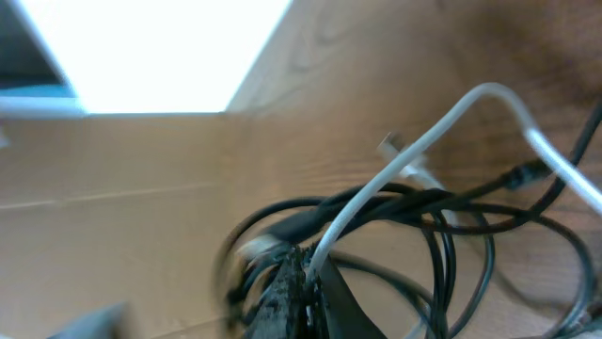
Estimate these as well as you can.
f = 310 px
What's the 3D distance the spot at (132, 194) to the spot at (346, 161)?
67.8 cm.

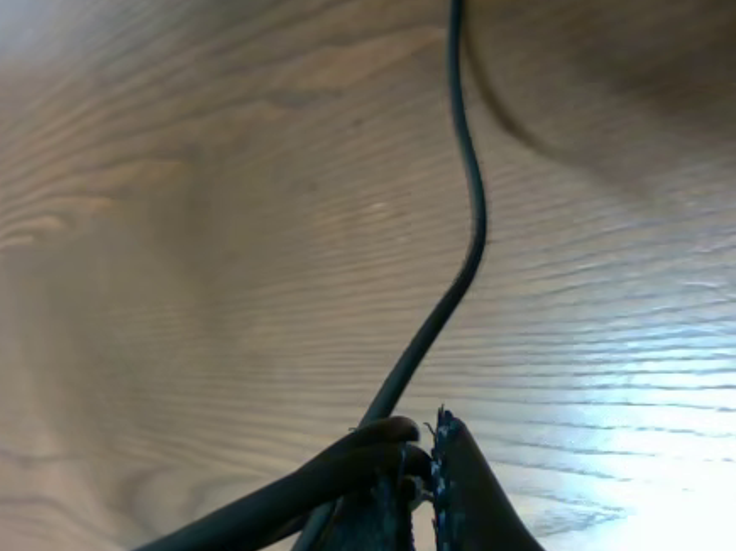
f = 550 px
What's the 3D distance the spot at (274, 370) to the spot at (198, 188)?
10.8 cm.

